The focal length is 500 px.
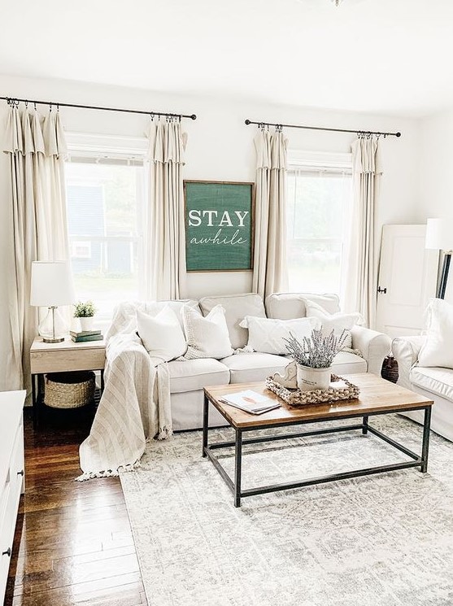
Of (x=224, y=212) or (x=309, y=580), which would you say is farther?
(x=224, y=212)

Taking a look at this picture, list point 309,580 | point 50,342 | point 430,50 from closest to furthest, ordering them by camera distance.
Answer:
1. point 309,580
2. point 430,50
3. point 50,342

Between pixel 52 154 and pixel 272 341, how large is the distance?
2345 mm

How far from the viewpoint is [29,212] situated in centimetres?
396

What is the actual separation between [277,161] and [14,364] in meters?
2.92

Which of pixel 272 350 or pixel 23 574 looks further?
pixel 272 350

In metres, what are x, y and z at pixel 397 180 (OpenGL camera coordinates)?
(1.80, 1.29, -5.22)

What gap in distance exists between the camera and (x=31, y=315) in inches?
161

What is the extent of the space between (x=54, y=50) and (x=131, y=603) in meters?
3.28

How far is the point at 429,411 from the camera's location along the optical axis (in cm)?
305

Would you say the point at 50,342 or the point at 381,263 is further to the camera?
the point at 381,263

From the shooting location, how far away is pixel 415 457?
3.12 metres

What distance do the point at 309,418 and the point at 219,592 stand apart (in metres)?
1.03

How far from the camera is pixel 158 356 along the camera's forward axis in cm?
366

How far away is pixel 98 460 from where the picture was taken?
313cm

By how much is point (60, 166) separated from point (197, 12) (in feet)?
6.11

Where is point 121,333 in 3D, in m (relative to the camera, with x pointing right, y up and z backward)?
(-0.82, -0.24, -3.88)

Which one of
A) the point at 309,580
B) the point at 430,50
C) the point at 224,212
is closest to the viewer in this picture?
the point at 309,580

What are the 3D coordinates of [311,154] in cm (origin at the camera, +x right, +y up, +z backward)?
(83, 145, -484)

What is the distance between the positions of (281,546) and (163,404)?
4.58 feet

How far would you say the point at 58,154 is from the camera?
158 inches

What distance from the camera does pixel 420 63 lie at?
3.51 meters

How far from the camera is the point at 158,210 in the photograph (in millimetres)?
4363
